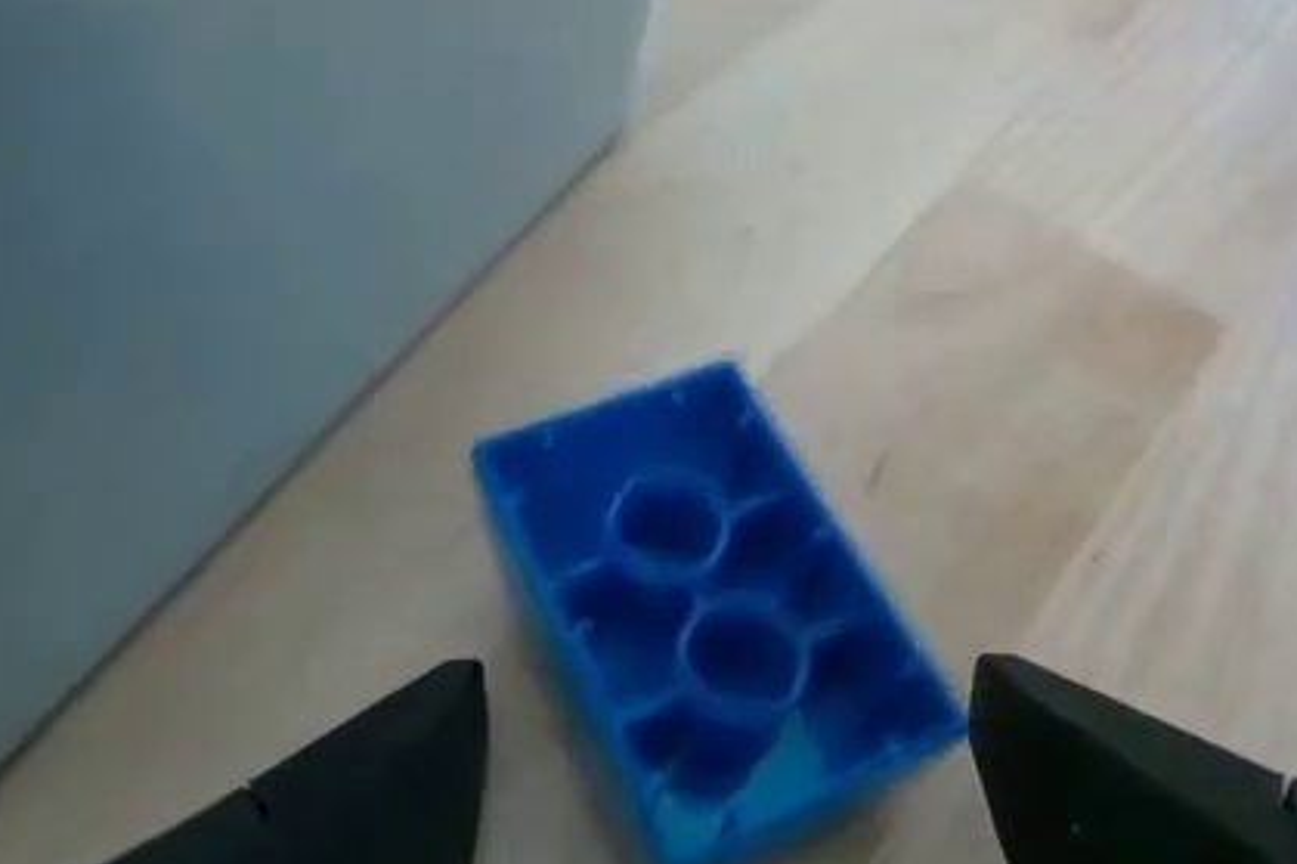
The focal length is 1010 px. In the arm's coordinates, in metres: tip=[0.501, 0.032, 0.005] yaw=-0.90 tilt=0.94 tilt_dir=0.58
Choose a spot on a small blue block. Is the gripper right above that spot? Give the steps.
Small blue block: at (716, 614)
Where the gripper would land: (723, 689)
Gap right in the image ≈ -0.004 m
Gap up in the image ≈ 0.002 m
Image right, in the arm's axes = (cos(yaw), sin(yaw)) = (cos(-0.90), sin(-0.90)) = (0.622, -0.783)
Image up, in the arm's axes = (-sin(yaw), cos(yaw)) = (0.783, 0.622)
Move = gap right × image right + gap up × image up = -0.004 × (0.622, -0.783) + 0.002 × (0.783, 0.622) = (-0.001, 0.004) m
Goal = tip + move = (0.501, 0.032) + (-0.001, 0.004) = (0.500, 0.036) m
Distance to move = √((-0.001)² + 0.004²) = 0.004 m
Lined up (within 0.02 m)? 0.004 < 0.02, so yes
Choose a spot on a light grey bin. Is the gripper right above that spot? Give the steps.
Light grey bin: at (97, 320)
Where the gripper would land: (723, 689)
Gap right in the image ≈ -0.058 m
Gap up in the image ≈ 0.013 m
Image right, in the arm's axes = (cos(yaw), sin(yaw)) = (cos(-0.90), sin(-0.90)) = (0.622, -0.783)
Image up, in the arm's axes = (-sin(yaw), cos(yaw)) = (0.783, 0.622)
Move = gap right × image right + gap up × image up = -0.058 × (0.622, -0.783) + 0.013 × (0.783, 0.622) = (-0.026, 0.054) m
Goal = tip + move = (0.501, 0.032) + (-0.026, 0.054) = (0.475, 0.086) m
Distance to move = √((-0.026)² + 0.054²) = 0.060 m
Lined up (within 0.02 m)? 0.060 ≥ 0.02, so no
